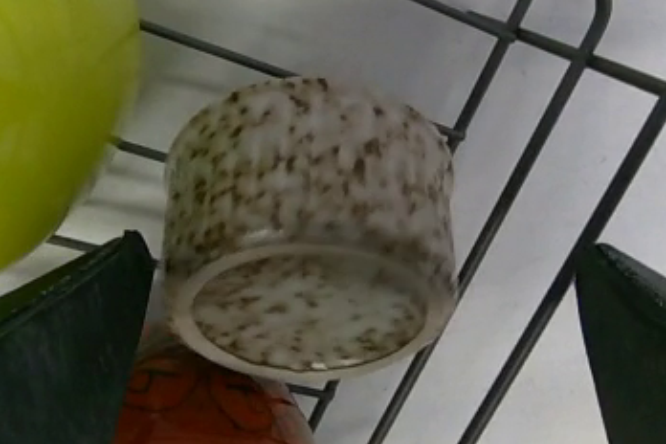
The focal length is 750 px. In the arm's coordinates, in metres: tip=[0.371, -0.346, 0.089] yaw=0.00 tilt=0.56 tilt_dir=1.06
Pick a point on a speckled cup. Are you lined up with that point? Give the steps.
Speckled cup: at (307, 219)
Going straight down, the gripper lands at: (361, 254)
Error right in the image ≈ -0.011 m
Error up in the image ≈ 0.011 m
Image right, in the arm's axes = (cos(yaw), sin(yaw)) = (cos(0.00), sin(0.00)) = (1.000, 0.000)
Image up, in the arm's axes = (-sin(yaw), cos(yaw)) = (0.000, 1.000)
Move = error right × image right + error up × image up = -0.011 × (1.000, 0.000) + 0.011 × (0.000, 1.000) = (-0.011, 0.011) m
New position = tip + move = (0.371, -0.346) + (-0.011, 0.011) = (0.360, -0.335) m
Length of the move = √((-0.011)² + 0.011²) = 0.016 m
Lined up (within 0.02 m)? 0.016 < 0.02, so yes
